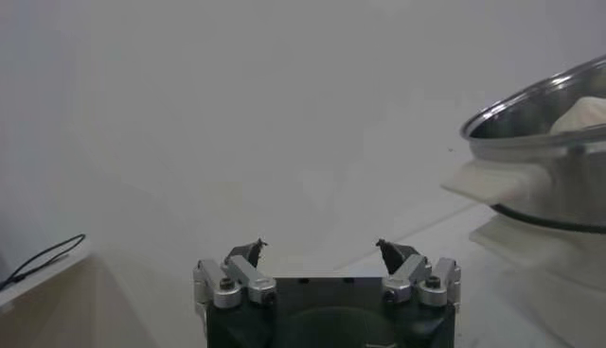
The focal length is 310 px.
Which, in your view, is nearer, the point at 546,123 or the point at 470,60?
the point at 546,123

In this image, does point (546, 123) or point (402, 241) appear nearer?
point (546, 123)

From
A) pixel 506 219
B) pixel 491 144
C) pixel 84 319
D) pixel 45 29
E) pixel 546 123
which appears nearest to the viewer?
pixel 491 144

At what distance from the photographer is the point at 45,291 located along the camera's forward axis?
2.094ft

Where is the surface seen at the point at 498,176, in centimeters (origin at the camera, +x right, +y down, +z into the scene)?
(15.0, 0.1, 23.9)

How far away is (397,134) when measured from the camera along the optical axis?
1.996ft

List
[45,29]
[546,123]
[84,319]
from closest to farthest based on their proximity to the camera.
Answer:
[546,123] < [45,29] < [84,319]

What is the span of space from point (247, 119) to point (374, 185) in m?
0.280

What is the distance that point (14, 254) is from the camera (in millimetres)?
626

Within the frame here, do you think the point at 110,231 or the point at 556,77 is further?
the point at 110,231

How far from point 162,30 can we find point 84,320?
0.614 metres

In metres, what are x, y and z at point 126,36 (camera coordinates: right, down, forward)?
(-0.324, -0.253, 0.561)

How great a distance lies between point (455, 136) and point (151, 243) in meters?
0.646

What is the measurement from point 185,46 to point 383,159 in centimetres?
43.0

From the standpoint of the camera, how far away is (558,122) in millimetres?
328

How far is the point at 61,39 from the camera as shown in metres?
0.558

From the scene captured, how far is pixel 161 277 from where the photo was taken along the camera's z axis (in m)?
0.639

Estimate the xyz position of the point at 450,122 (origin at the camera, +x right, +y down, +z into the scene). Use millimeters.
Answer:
(286, -104, 608)

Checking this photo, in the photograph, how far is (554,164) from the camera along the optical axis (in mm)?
209

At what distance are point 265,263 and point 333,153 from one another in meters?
0.265

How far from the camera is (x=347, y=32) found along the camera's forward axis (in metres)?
0.575

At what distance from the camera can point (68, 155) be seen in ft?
1.938

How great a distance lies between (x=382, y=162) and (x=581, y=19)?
452 mm
